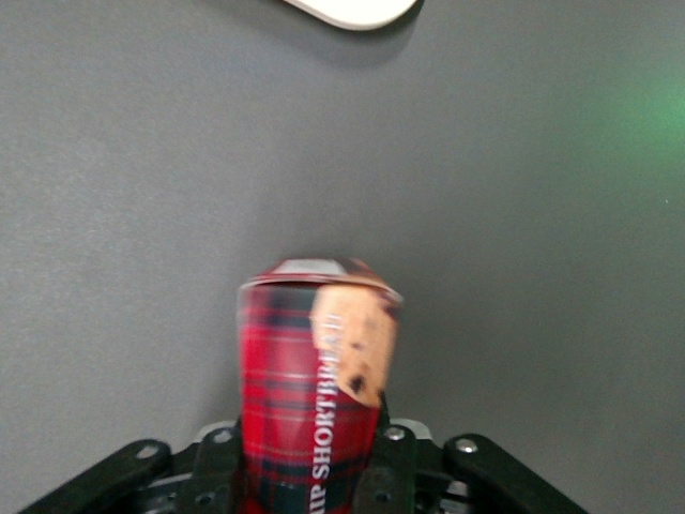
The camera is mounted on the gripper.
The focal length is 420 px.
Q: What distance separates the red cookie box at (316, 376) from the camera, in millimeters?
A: 103 millimeters
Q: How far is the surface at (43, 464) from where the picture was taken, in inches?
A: 6.6 inches
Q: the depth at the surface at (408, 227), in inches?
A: 8.0 inches
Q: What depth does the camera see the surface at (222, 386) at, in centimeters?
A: 18.4 centimeters
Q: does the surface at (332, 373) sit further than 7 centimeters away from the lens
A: yes
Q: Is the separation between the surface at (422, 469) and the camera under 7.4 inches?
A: yes
